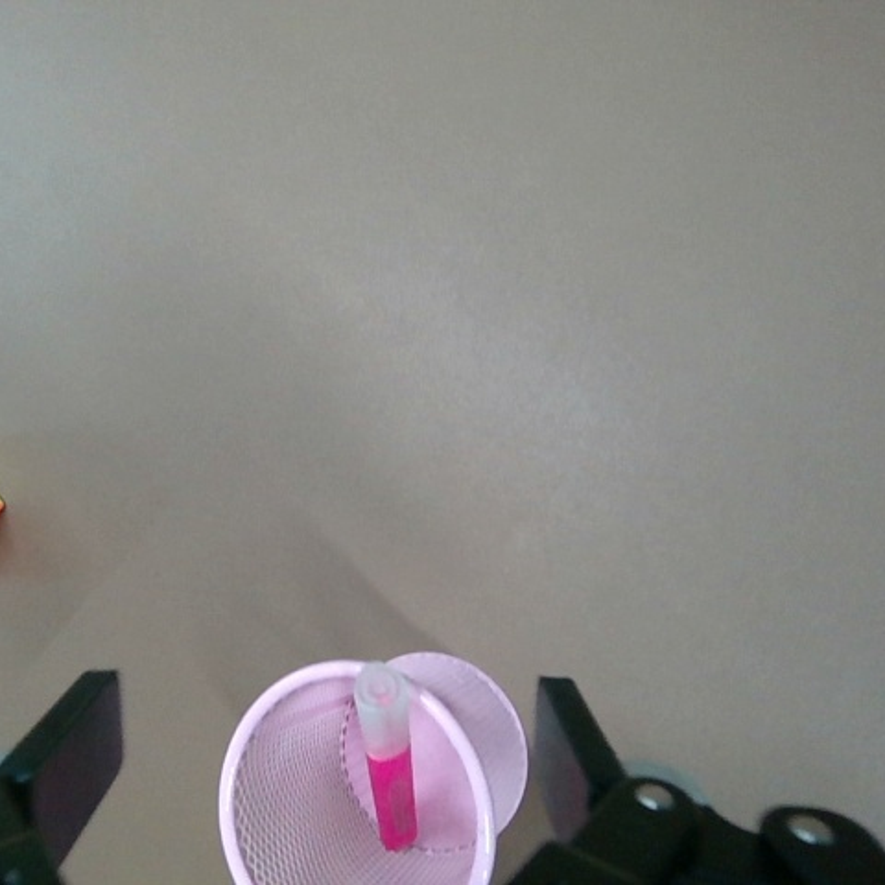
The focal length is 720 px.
(1) Along the gripper's pointing direction, would the pink cup at column 273, row 795 lie beyond a 38 mm advance?
a: Yes
b: No
Solution: a
(2) what's the side-to-side gap from the fingers to the pink cup at column 273, row 795
a: right by 26 mm
b: left by 26 mm
Solution: b
